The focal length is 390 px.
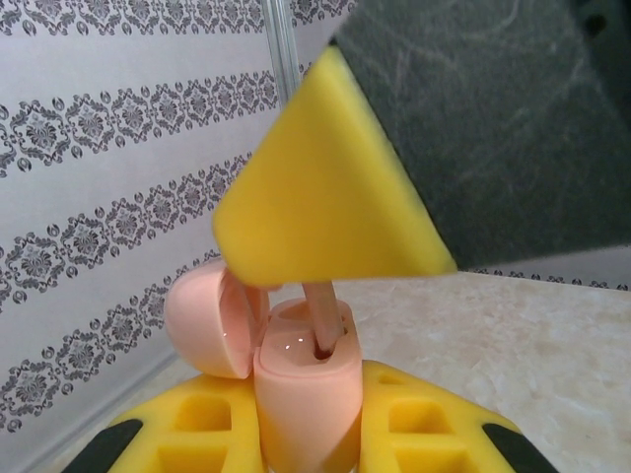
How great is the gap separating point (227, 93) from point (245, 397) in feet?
2.18

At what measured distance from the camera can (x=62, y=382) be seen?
18.54 inches

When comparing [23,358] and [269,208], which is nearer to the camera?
[269,208]

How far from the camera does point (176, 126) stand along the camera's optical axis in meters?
0.58

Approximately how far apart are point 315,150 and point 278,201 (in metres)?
0.01

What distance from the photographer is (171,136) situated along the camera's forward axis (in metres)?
0.57

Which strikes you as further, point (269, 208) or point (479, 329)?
point (479, 329)

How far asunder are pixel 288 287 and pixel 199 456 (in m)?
0.67

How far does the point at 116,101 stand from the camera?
0.50 meters

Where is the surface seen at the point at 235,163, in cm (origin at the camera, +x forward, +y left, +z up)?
(68.7, 13.1, 13.6)

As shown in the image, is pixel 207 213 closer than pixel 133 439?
No

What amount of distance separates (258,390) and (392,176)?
1.71 inches

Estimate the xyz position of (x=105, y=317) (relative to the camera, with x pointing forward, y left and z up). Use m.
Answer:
(0.512, 0.270, -0.104)

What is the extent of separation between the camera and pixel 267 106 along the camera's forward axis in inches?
29.36

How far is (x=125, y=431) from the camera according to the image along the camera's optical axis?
0.198 feet

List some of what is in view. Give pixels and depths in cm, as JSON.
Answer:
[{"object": "pink earbud", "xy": [321, 317], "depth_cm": 7.4}, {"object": "pink case", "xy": [306, 389], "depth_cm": 6.3}]

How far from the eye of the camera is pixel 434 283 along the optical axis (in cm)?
64.4

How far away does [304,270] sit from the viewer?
0.06 metres
